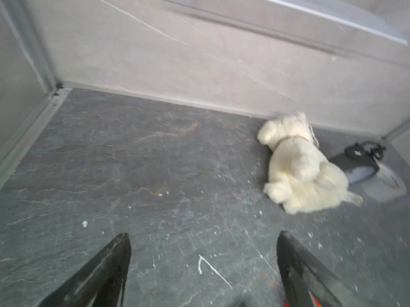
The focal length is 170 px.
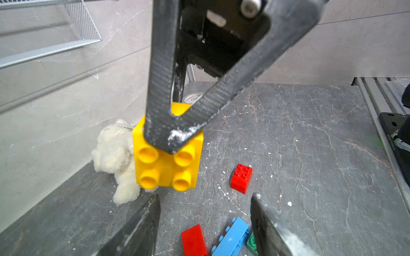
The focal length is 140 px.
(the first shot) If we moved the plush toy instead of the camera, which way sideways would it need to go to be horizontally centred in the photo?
Left.

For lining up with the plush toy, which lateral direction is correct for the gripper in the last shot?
Left.

